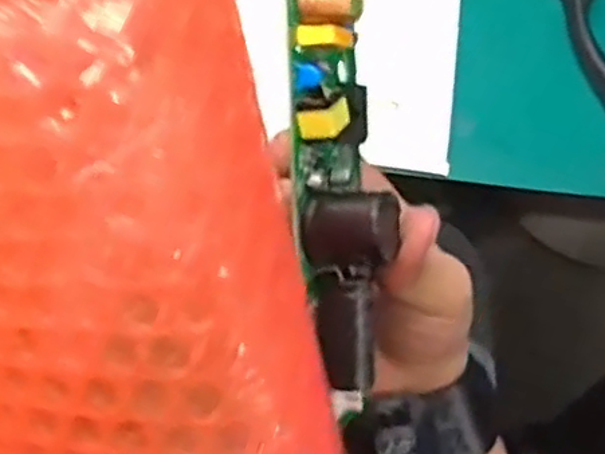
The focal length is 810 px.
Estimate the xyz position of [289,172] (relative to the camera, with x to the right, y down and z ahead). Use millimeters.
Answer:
(-4, -17, 258)

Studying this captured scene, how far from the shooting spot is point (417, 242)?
0.265m

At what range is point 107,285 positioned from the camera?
14.9 cm

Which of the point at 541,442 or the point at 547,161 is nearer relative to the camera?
the point at 547,161

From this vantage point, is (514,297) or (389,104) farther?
(514,297)

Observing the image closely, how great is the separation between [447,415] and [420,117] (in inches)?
7.46

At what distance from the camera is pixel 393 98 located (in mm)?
468

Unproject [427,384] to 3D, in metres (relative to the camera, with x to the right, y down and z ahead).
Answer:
(0.050, 0.064, 0.330)

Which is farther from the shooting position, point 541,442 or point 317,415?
point 541,442

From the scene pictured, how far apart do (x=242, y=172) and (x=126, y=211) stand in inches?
0.89

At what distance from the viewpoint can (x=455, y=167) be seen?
0.455 meters

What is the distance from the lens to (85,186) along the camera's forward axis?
14.3 cm

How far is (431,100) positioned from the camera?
468mm

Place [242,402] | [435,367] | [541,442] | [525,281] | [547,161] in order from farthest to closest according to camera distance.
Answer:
1. [525,281]
2. [541,442]
3. [547,161]
4. [435,367]
5. [242,402]

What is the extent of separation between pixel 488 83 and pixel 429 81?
0.036 m

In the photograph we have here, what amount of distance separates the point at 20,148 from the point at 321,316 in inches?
5.57

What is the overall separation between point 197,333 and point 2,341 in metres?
0.043

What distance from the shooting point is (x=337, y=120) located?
25.7 cm

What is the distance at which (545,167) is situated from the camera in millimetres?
458

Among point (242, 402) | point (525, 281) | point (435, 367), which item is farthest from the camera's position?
point (525, 281)

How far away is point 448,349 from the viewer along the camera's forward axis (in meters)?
0.317

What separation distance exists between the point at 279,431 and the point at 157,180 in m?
0.055

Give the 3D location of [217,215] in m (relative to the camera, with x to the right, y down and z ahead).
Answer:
(-0.015, -0.002, 0.149)
